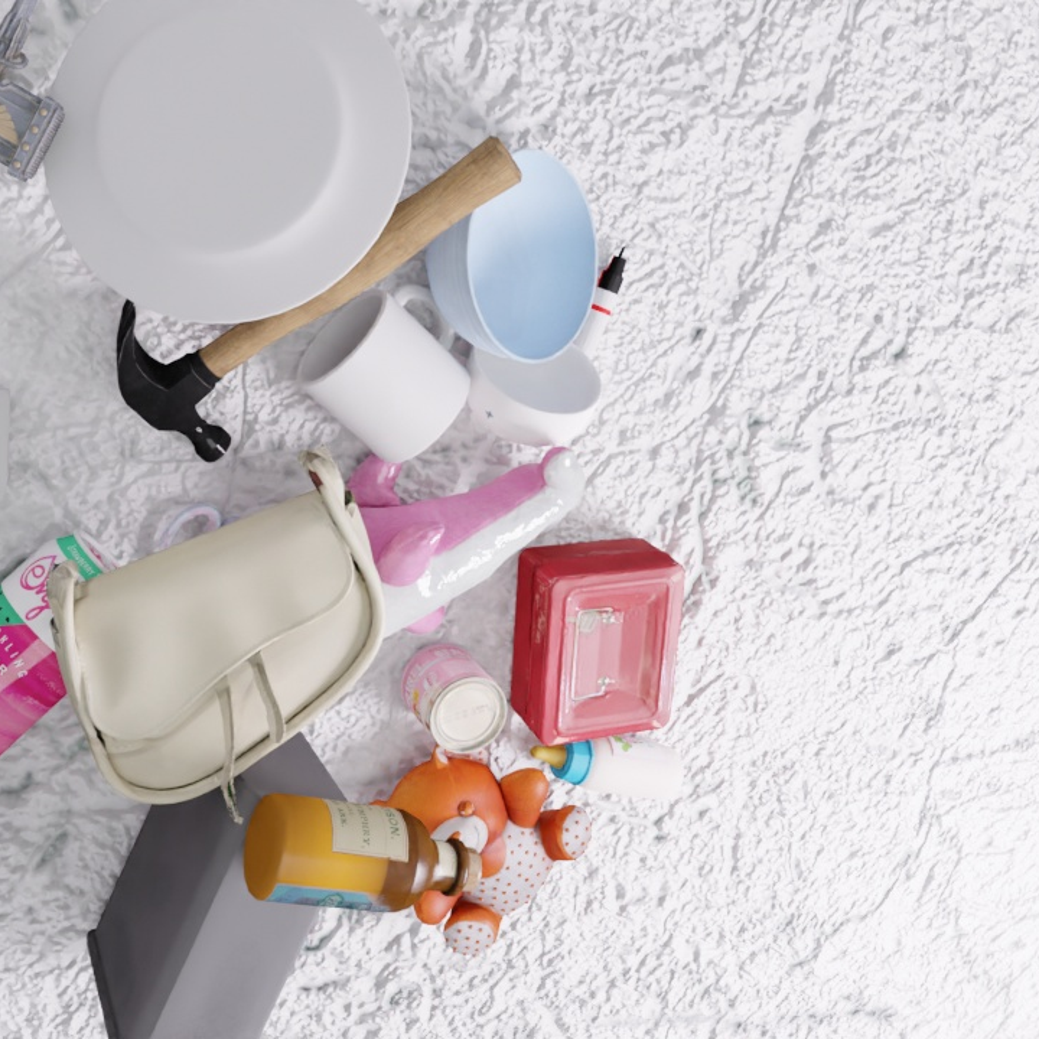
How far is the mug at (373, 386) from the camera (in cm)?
96.3
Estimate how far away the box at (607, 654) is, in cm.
109.2
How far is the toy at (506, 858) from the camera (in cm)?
110.5
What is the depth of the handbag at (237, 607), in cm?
85.6
